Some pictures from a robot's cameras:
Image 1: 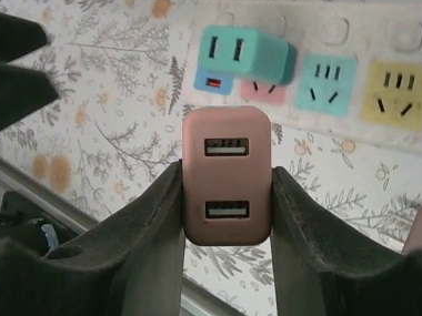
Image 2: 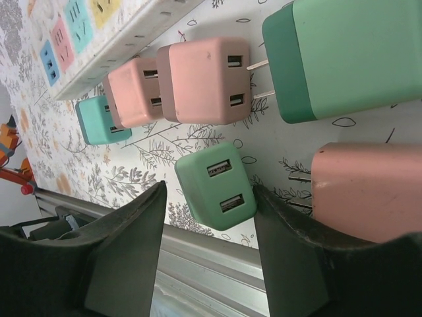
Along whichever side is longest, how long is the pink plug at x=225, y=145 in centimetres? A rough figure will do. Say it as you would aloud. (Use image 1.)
Four centimetres.

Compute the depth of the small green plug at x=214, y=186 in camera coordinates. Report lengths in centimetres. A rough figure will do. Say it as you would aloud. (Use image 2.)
Thirteen centimetres.

